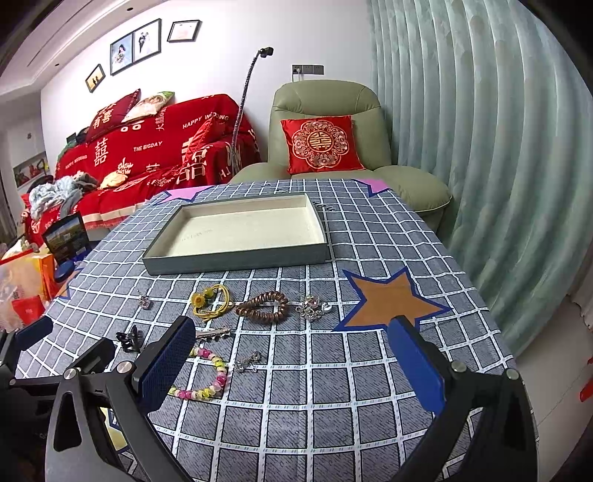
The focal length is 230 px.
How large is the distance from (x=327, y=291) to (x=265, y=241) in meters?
0.15

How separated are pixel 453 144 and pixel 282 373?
1.10 meters

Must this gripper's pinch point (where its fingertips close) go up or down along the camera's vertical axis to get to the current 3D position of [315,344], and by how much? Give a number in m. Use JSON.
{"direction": "down", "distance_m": 0.057}

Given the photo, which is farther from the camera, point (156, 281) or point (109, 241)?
point (109, 241)

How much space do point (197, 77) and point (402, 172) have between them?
182.0 cm

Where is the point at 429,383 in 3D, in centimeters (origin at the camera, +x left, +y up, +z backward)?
(-5.0, -4.6, -6.1)

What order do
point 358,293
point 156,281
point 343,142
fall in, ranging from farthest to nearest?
point 343,142 > point 156,281 > point 358,293

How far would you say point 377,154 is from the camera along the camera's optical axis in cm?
121.3

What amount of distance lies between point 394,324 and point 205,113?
1.84m

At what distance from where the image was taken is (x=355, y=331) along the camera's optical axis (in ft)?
0.77

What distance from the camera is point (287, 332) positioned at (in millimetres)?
240

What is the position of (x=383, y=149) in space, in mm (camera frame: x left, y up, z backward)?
(-576, 648, -1224)

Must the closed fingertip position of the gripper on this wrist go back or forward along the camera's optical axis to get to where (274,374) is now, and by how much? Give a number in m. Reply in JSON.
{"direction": "forward", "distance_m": 0.069}

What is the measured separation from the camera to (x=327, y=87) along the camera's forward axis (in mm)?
1172

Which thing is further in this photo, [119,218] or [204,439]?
[119,218]

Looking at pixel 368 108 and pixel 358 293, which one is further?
pixel 368 108

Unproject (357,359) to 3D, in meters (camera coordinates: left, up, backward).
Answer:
(-0.068, -0.106, -0.205)

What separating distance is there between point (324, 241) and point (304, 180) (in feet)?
1.28

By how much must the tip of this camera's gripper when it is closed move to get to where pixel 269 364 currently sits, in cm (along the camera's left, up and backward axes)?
(2.2, -7.3, -7.8)

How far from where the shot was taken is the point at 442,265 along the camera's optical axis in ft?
1.03

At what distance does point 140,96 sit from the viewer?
1.44 m

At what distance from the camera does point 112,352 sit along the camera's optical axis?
12.1 centimetres

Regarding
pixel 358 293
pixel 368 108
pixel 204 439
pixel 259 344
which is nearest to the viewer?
pixel 204 439

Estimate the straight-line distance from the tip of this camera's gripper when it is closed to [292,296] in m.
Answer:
0.15

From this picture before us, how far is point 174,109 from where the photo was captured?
4.527 feet

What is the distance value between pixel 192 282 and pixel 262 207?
9.68 inches

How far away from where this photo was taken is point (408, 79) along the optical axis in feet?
2.95
